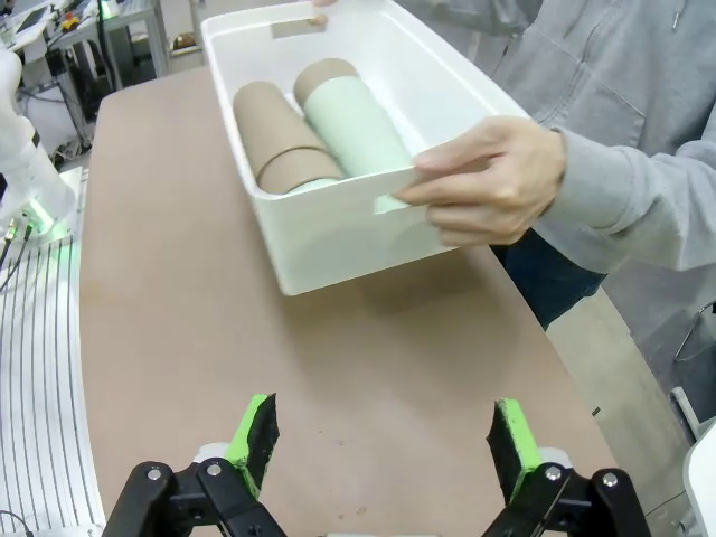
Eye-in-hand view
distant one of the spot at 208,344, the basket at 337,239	spot at 208,344
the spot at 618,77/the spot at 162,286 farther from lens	spot at 162,286
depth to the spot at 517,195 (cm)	26
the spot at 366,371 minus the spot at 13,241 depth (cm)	-18
